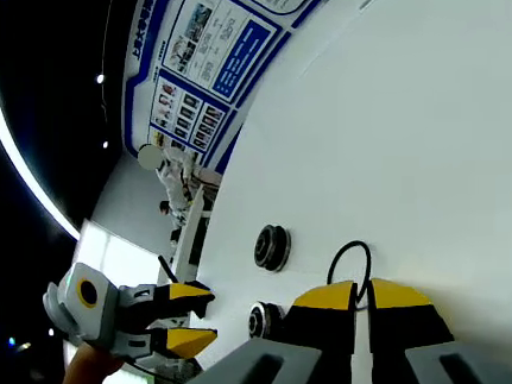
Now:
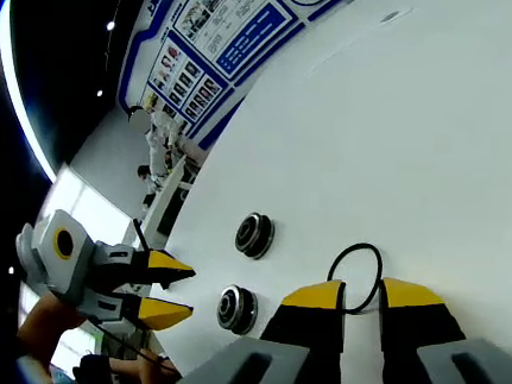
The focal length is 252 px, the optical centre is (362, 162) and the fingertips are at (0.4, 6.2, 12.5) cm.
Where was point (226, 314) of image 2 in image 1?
[255, 332]
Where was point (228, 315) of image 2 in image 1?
[257, 333]
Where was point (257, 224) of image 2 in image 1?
[271, 236]
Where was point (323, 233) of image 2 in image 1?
[334, 233]
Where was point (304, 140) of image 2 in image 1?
[304, 143]
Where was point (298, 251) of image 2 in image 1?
[313, 257]
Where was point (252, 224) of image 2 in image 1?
[267, 237]
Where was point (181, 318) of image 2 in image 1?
[207, 341]
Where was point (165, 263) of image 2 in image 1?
[185, 292]
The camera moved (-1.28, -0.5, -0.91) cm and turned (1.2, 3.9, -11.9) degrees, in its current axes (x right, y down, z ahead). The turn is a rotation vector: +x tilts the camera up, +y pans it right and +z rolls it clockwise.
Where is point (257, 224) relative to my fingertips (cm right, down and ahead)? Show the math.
In image 1: (271, 236)
Lens distortion: noticeable, but triangulation still works here
Without the rotation = (271, 236) rotated by (-1.2, -3.9, 11.9) degrees = (236, 221)
Shift in x = 236 - 257 = -21 px
Pixels from centre = 236 - 362 = -126 px
Depth = (focal length · move right - pixels from centre · move ahead) / shift = (252 · (-1.28) - (-126) · (-0.91)) / (-21) = (-322.56 - 114.66) / (-21) = -437.22 / (-21) = 20.8 cm
Right of the camera ≈ -9.5 cm
Down from the camera ≈ 5.5 cm
Offset = (right, down, depth) - fingertips = (-9.5, 5.5, 20.8) - (0.4, 6.2, 12.5) = (-9.9, -0.7, 8.3) cm
Between the fingers? no
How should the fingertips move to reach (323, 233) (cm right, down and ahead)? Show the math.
In image 1: (334, 233)
Lens distortion: small
Without the rotation = (334, 233) rotated by (-1.2, -3.9, 11.9) degrees = (301, 230)
Shift in x = 301 - 323 = -22 px
Pixels from centre = 301 - 362 = -61 px
Depth = (focal length · move right - pixels from centre · move ahead) / shift = (252 · (-1.28) - (-61) · (-0.91)) / (-22) = (-322.56 - 55.51) / (-22) = -378.07 / (-22) = 17.2 cm
Right of the camera ≈ -2.7 cm
Down from the camera ≈ 5.0 cm
Offset = (right, down, depth) - fingertips = (-2.7, 5.0, 17.2) - (0.4, 6.2, 12.5) = (-3.1, -1.2, 4.7) cm
Between the fingers? no
